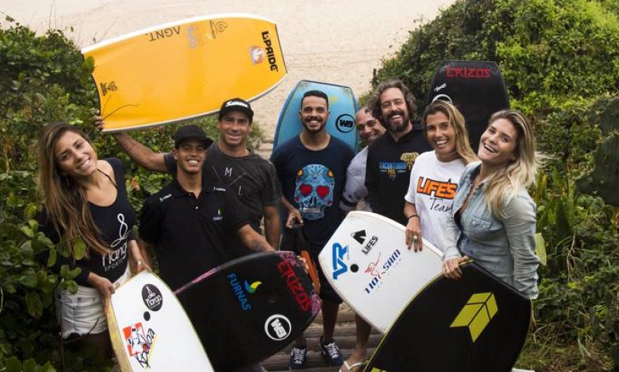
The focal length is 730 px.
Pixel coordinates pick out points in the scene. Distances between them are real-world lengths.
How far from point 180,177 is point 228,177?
386mm

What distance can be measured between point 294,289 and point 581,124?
13.8 feet

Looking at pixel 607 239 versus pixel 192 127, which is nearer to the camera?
pixel 192 127

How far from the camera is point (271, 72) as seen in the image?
248 inches

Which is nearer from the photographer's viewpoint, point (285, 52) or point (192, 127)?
point (192, 127)

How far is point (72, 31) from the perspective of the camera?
7672 millimetres

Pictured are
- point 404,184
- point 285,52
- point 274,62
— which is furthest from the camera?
point 285,52

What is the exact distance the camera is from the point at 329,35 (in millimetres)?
16054

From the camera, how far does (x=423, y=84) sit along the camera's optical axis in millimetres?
9286

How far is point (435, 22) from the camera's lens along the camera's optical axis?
374 inches

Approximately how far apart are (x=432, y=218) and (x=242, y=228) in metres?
1.06

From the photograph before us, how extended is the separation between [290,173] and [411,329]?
4.71ft

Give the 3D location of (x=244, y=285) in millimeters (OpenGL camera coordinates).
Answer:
(-358, -549, -3986)

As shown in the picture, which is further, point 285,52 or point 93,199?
point 285,52

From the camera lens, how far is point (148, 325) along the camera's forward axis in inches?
138

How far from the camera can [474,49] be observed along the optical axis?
28.4 ft

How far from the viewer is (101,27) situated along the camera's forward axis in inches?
634

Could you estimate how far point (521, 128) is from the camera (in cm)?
336

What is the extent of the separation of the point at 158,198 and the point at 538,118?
483cm

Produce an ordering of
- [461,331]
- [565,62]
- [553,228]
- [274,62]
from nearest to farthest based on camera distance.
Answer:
[461,331]
[553,228]
[274,62]
[565,62]

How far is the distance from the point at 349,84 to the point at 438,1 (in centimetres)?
731

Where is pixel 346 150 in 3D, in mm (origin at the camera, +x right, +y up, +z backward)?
(238, 227, -4669)

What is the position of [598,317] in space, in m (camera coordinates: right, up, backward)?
(1.72, -0.78, -4.31)
